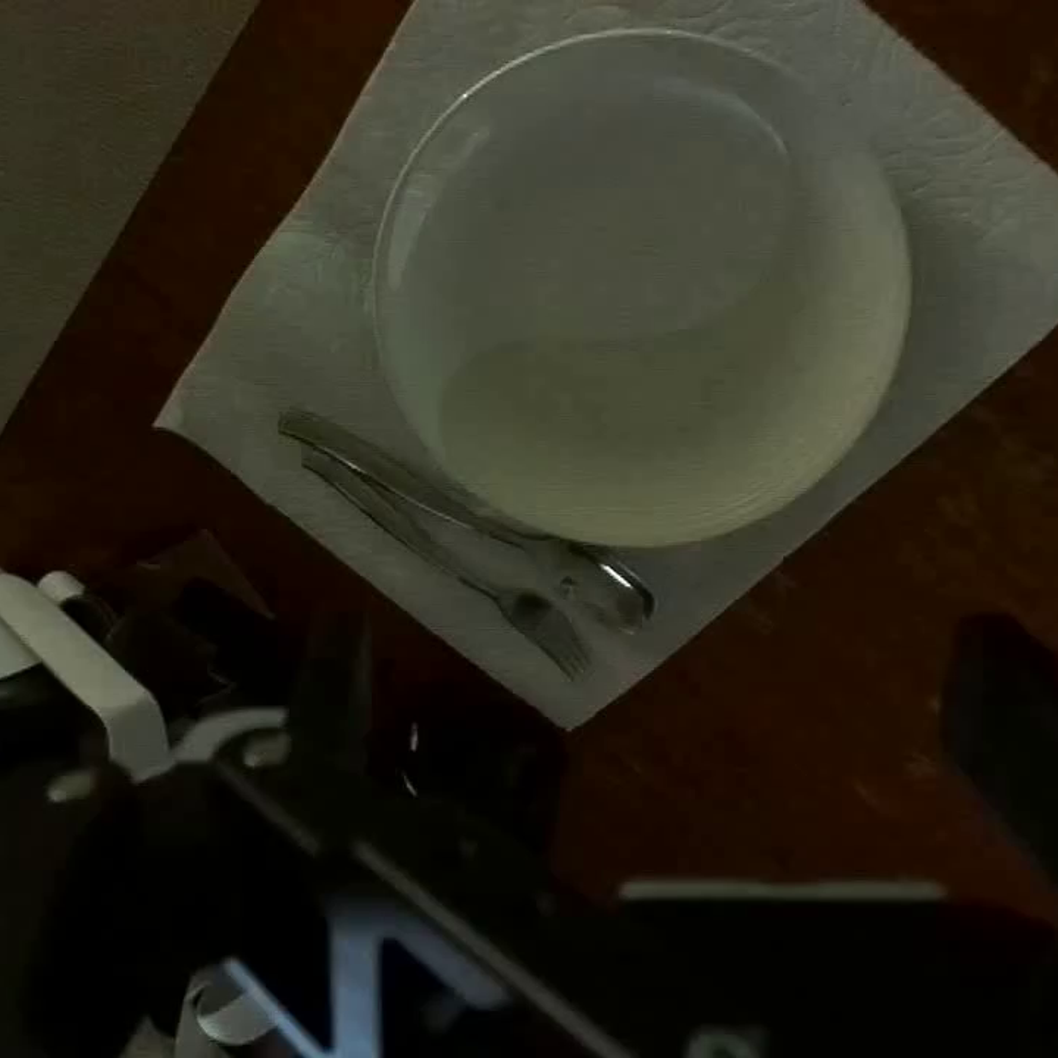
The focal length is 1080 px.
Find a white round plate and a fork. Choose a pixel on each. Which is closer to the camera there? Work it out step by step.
White round plate: at (641, 276), depth: about 46.3 cm
Fork: at (537, 619), depth: about 55.8 cm
Depths: 46.3 < 55.8
Closer to the camera: white round plate
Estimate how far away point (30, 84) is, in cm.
127.3
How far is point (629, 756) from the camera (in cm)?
59.7
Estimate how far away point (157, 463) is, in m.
0.569
